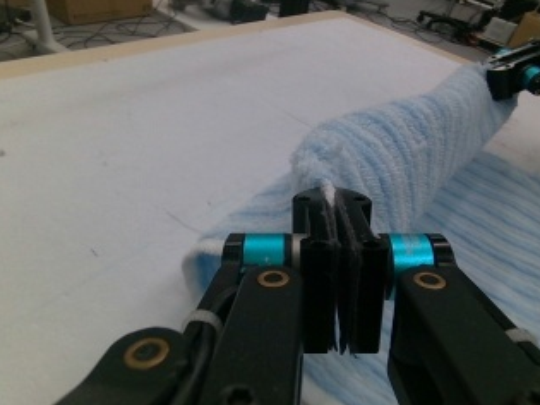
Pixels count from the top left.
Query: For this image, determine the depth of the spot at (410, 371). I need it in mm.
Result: Maybe 71 mm.
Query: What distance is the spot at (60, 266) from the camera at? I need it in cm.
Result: About 17.5 cm.
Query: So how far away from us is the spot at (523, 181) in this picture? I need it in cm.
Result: 29.1 cm, roughly.
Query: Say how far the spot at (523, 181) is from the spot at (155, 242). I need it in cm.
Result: Estimated: 28.6 cm.
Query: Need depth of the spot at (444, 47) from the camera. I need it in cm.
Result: About 278.1 cm from the camera.
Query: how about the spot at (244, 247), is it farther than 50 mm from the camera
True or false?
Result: true
